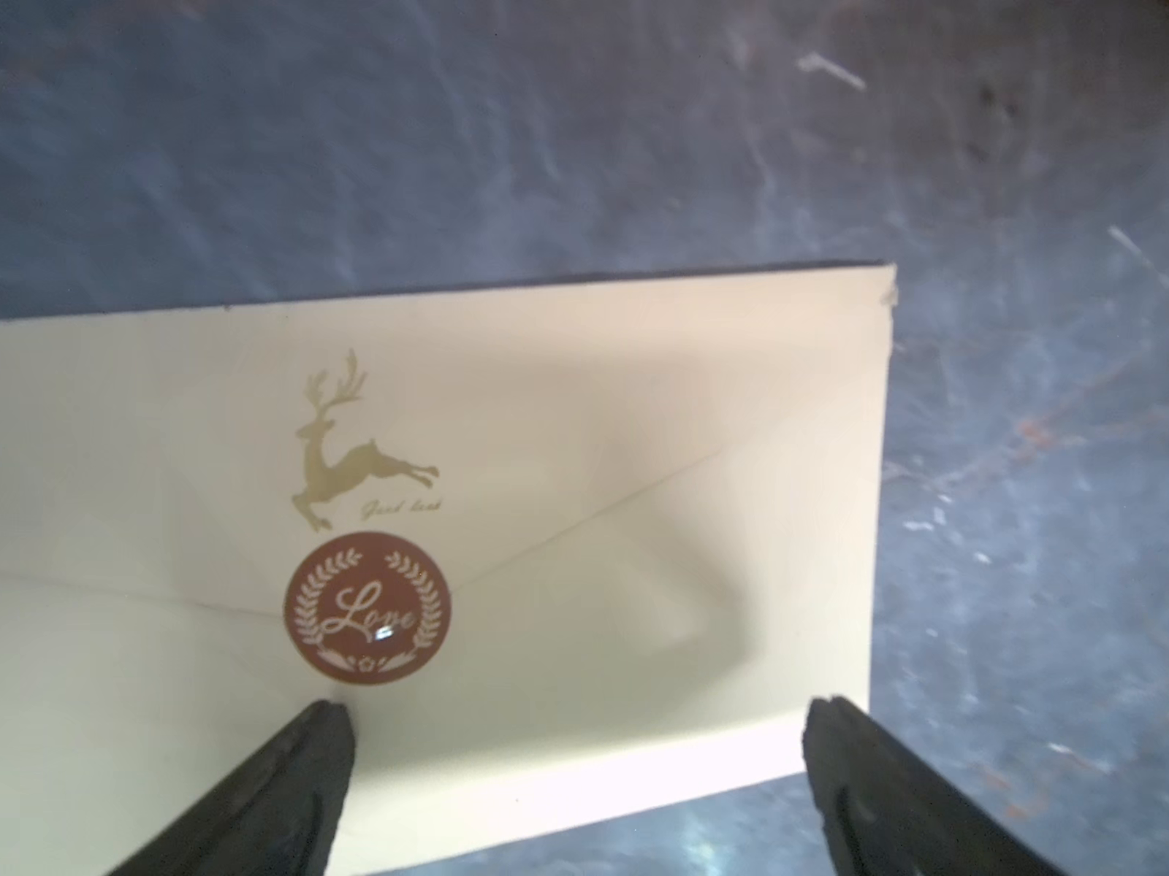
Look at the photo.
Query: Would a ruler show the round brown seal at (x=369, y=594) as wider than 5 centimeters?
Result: no
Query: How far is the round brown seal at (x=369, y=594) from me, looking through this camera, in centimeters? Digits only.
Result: 9.4
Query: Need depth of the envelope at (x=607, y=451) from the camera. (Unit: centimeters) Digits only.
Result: 9.8
